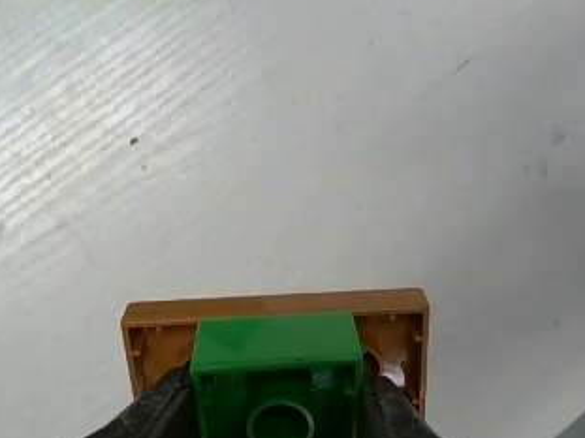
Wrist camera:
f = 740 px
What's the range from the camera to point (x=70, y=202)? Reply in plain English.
Point (x=70, y=202) is at a depth of 0.284m.
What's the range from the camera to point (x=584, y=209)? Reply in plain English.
Point (x=584, y=209) is at a depth of 0.326m.
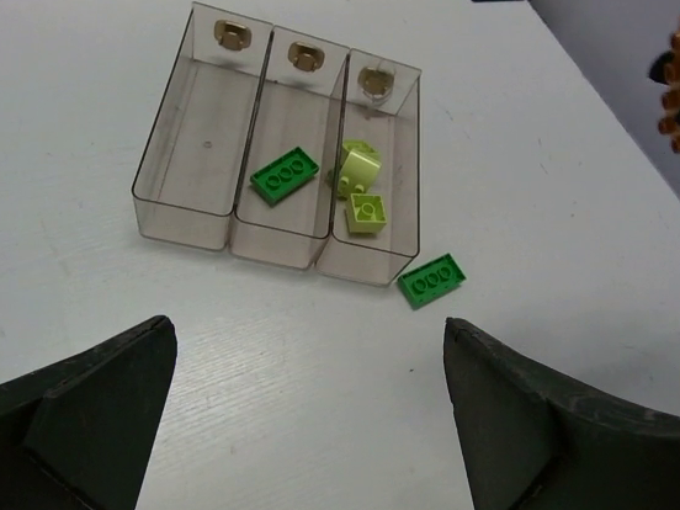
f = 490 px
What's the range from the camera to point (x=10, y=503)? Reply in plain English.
Point (x=10, y=503) is at a depth of 0.070m.
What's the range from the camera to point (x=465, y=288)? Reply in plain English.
Point (x=465, y=288) is at a depth of 0.485m.
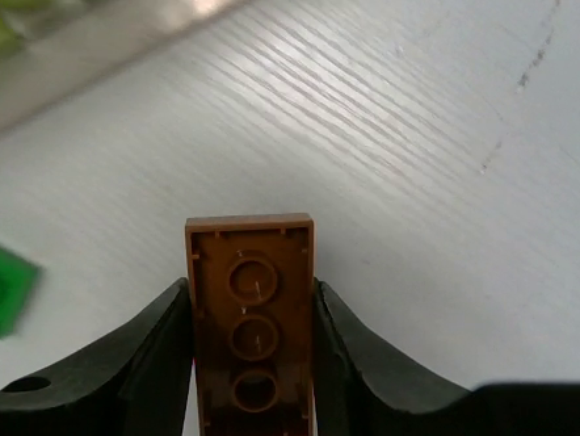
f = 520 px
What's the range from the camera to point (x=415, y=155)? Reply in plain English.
Point (x=415, y=155) is at a depth of 0.198m.
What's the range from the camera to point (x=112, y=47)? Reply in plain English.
Point (x=112, y=47) is at a depth of 0.196m.
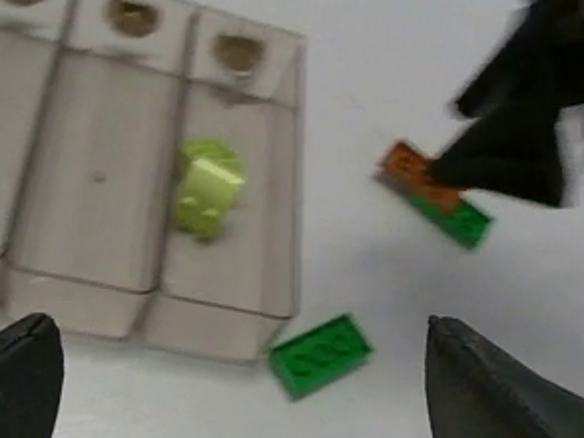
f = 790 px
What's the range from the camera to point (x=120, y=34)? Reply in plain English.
Point (x=120, y=34) is at a depth of 0.555m.
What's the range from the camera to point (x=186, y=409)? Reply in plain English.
Point (x=186, y=409) is at a depth of 0.442m.
